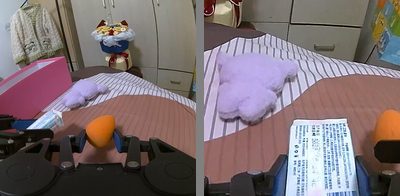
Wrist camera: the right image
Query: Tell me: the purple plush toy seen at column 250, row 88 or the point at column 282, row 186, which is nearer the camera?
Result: It's the point at column 282, row 186.
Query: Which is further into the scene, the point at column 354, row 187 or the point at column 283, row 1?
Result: Looks like the point at column 283, row 1.
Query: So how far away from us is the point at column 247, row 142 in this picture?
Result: Somewhere near 23.5 centimeters.
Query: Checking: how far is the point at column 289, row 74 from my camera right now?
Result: Roughly 30.9 centimeters.
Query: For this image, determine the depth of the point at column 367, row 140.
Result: It's roughly 26.5 centimeters from the lens.
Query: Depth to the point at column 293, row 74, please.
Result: Roughly 31.5 centimeters.
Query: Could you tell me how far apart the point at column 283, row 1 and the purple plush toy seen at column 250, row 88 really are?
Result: About 79.1 centimeters.
